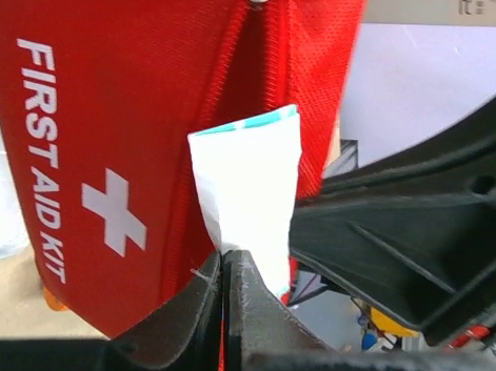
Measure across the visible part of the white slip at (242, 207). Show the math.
Actual span ≈ 3.1 cm
Endpoints: (202, 214), (294, 200)
Span in the image = √((294 − 202)² + (214 − 200)²) = 93 px
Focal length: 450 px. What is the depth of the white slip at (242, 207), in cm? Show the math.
Distance = focal length × actual span / span in the image = 450 × 3.1 / 93 = 15.0 cm
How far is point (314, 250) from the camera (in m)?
0.17
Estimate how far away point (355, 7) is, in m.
0.12
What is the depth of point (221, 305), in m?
0.11
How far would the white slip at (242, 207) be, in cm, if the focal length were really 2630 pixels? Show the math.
Distance = focal length × actual span / span in the image = 2630 × 3.1 / 93 = 87.7 cm
